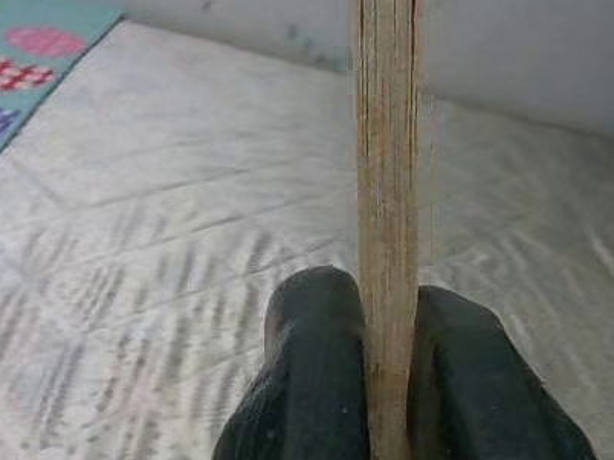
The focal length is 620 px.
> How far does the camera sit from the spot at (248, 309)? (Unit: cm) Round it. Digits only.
65
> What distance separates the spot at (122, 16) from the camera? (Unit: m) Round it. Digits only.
1.27
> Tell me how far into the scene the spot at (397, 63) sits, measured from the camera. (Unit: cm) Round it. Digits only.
8
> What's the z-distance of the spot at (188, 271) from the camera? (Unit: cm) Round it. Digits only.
68
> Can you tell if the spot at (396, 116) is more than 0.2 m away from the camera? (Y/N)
N
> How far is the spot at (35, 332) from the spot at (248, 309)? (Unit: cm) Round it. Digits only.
20
